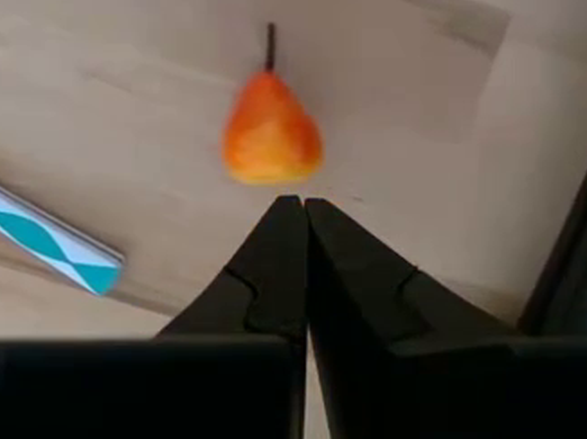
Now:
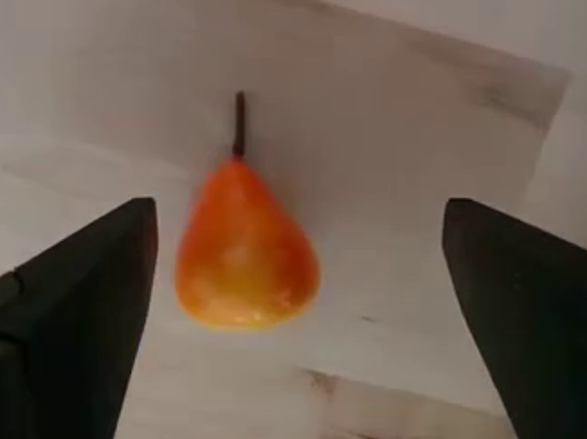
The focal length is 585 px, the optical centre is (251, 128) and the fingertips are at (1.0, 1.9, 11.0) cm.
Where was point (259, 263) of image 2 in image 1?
[281, 137]
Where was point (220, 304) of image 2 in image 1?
[253, 164]
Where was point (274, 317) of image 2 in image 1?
[291, 174]
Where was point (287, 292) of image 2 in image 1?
[300, 155]
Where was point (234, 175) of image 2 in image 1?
[266, 82]
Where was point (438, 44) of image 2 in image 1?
out of view
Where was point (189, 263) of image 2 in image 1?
[233, 139]
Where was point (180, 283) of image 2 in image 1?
[226, 151]
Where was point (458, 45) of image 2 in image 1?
out of view
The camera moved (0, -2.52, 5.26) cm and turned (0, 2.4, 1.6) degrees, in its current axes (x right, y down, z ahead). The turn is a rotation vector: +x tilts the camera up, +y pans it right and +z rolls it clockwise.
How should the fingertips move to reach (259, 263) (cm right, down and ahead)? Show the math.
Match in image 1: (281, 137)
Lens distortion: small
Corrected for the turn = (281, 137) rotated by (0, -2.4, -1.6) degrees = (257, 136)
Parallax in y = 136 − 263 = -127 px
Pixels from centre = 136 − 128 = 8 px
Depth = (focal length × move down − pixels from centre × move ahead) / parallax = (585 × (-2.52) − 8 × 5.26) / (-127) = (-1474.2 − 42.08) / (-127) = -1516.28 / (-127) = 11.9 cm
Right of the camera = (x − centre x) × depth / focal length = (259 − 251) × 11.9 / 585 = 0.2 cm
Down from the camera = (y − centre y) × depth / focal length = (263 − 128) × 11.9 / 585 = 2.7 cm
Offset = (right, down, depth) − fingertips = (0.2, 2.7, 11.9) − (1.0, 1.9, 11.0) = (-0.8, 0.8, 0.9) cm
Would the fingertips close on that exact spot? maybe
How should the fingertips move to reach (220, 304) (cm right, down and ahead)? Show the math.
Match in image 1: (253, 164)
Lens distortion: small
Corrected for the turn = (253, 164) rotated by (0, -2.4, -1.6) degrees = (229, 164)
Parallax in y = 164 − 304 = -140 px
Pixels from centre = 164 − 128 = 36 px
Depth = (focal length × move down − pixels from centre × move ahead) / parallax = (585 × (-2.52) − 36 × 5.26) / (-140) = (-1474.2 − 189.36) / (-140) = -1663.56 / (-140) = 11.9 cm
Right of the camera = (x − centre x) × depth / focal length = (220 − 251) × 11.9 / 585 = -0.6 cm
Down from the camera = (y − centre y) × depth / focal length = (304 − 128) × 11.9 / 585 = 3.6 cm
Offset = (right, down, depth) − fingertips = (-0.6, 3.6, 11.9) − (1.0, 1.9, 11.0) = (-1.6, 1.7, 0.9) cm
Would the fingertips close on that exact spot? no
